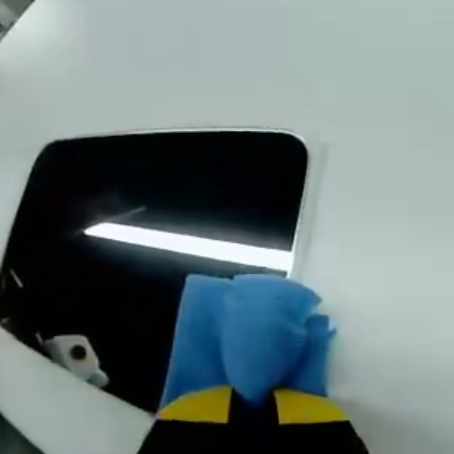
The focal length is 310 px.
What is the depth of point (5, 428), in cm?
17.8
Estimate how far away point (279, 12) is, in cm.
19.3
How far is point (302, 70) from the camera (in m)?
0.172
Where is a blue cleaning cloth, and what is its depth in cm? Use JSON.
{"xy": [251, 332], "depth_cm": 10.5}
